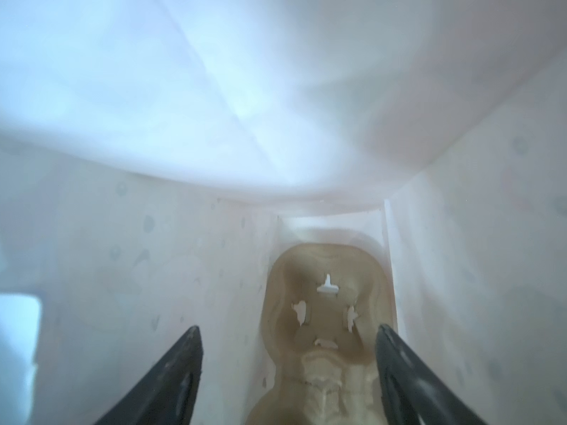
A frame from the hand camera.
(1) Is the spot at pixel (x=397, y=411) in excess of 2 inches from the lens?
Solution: yep
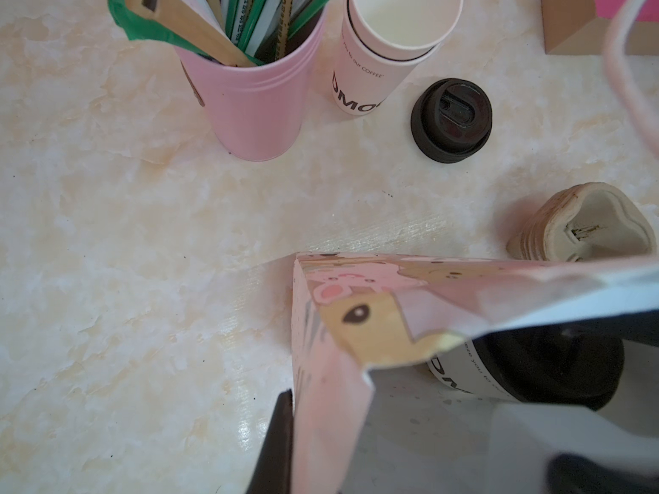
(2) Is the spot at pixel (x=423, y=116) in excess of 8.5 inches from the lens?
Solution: yep
